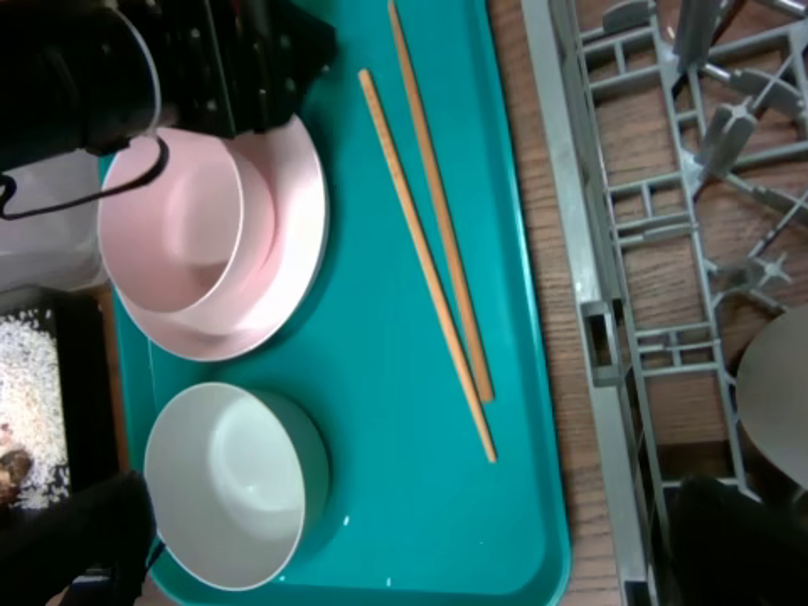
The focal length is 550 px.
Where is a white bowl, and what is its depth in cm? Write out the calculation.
Location: (236, 460)
Opposite edges: (176, 560), (283, 399)
Apparent span = √((283 - 176)² + (560 - 399)²) = 193 px
Physical span ≈ 12.0 cm
Depth = focal length × physical span / apparent span = 550 × 12.0 / 193 = 34.2 cm
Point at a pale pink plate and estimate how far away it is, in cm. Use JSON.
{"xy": [281, 152], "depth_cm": 33.4}
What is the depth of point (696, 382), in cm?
26.2
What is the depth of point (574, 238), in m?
0.190
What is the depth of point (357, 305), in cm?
33.5
